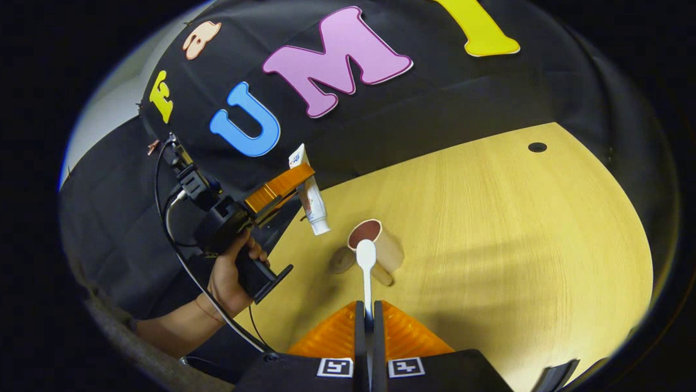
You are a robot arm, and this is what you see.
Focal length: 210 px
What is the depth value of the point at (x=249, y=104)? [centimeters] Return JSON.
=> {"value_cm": 64.7}
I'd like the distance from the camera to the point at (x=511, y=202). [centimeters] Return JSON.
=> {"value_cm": 31.9}
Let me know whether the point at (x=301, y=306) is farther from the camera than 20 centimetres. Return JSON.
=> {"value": true}
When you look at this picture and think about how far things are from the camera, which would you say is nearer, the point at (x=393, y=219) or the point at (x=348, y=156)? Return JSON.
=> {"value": "point at (x=393, y=219)"}
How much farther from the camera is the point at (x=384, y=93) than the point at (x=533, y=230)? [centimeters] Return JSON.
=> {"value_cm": 28.5}
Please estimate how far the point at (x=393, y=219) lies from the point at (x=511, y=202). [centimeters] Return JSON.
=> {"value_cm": 29.0}
